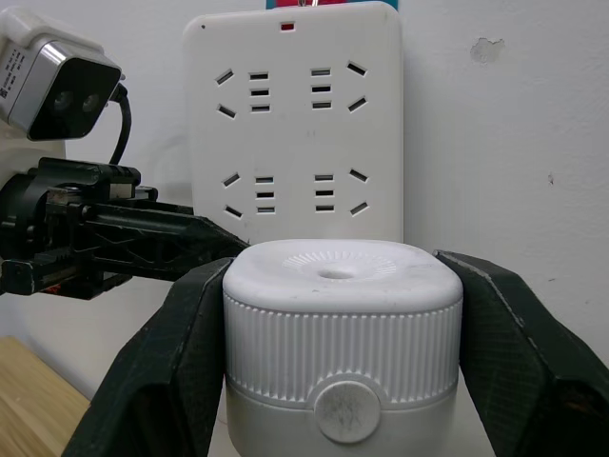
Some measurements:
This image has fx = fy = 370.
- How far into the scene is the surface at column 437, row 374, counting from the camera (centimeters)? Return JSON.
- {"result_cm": 7.5}
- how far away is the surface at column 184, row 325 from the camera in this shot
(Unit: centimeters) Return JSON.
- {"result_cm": 6.6}
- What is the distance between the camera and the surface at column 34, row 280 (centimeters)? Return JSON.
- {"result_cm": 12.5}
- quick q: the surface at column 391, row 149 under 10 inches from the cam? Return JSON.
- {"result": true}
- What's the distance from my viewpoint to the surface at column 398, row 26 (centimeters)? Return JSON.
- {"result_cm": 13.0}
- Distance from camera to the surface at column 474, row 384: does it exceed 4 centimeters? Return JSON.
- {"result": true}
